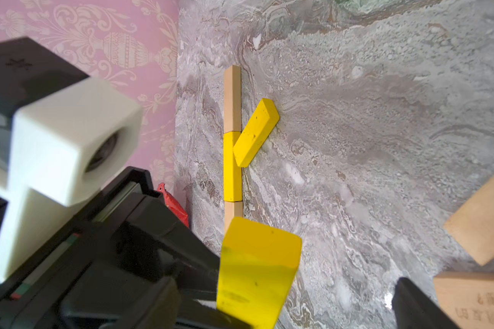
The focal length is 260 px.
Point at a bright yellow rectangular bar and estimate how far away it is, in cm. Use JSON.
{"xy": [262, 250], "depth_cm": 9.8}
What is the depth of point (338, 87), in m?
0.23
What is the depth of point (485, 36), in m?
0.14
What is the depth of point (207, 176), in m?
0.46
